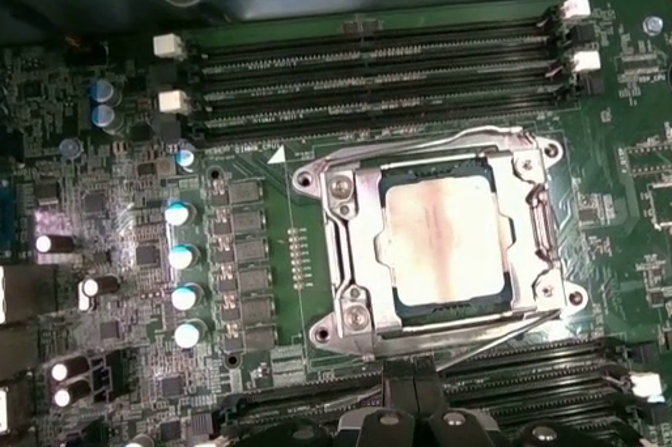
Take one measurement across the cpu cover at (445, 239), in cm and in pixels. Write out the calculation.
True span: about 8.3 cm
Opposite edges: (327, 254), (553, 227)
Span in the image = sqrt((553 - 327)^2 + (254 - 227)^2) = 228 px
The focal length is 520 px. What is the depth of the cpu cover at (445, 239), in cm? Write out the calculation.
Depth = focal length * true span / span in the image = 520 * 8.3 / 228 = 18.9 cm
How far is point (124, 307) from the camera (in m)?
0.180
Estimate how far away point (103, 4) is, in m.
0.173
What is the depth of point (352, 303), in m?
0.181
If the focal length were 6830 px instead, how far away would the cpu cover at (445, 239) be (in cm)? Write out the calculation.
Depth = focal length * true span / span in the image = 6830 * 8.3 / 228 = 248.6 cm
